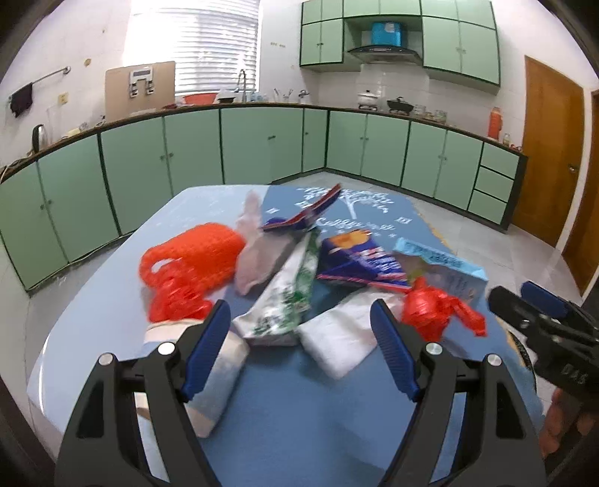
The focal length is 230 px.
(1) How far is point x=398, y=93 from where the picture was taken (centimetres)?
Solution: roughly 211.8 centimetres
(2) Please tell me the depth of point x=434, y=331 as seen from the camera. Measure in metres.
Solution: roughly 0.157 metres
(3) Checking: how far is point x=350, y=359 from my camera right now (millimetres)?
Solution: roughly 163 millimetres
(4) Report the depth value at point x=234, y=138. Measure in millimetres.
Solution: roughly 1595 millimetres
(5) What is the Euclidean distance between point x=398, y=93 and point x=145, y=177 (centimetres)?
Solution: roughly 272.7 centimetres
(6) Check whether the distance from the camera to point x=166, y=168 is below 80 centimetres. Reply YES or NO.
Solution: NO
